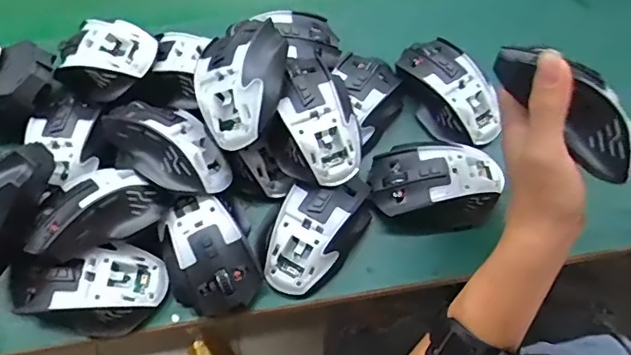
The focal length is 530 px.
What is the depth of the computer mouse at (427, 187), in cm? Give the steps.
Endpoints: (368, 184), (504, 177)
Actual size: about 11.8 cm
Size in pixels = sqrt((504 - 368)^2 + (184 - 177)^2) = 136 px
Depth = focal length * actual size / size in pixels = 530 * 11.8 / 136 = 46.0 cm
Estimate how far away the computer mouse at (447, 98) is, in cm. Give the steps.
Endpoints: (434, 39), (480, 147)
Actual size: about 10.9 cm
Size in pixels = sqrt((480 - 434)^2 + (147 - 39)^2) = 117 px
Depth = focal length * actual size / size in pixels = 530 * 10.9 / 117 = 49.4 cm
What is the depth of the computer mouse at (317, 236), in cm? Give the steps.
Endpoints: (356, 176), (284, 295)
Actual size: about 11.4 cm
Size in pixels = sqrt((356 - 284)^2 + (295 - 176)^2) = 139 px
Depth = focal length * actual size / size in pixels = 530 * 11.4 / 139 = 43.5 cm
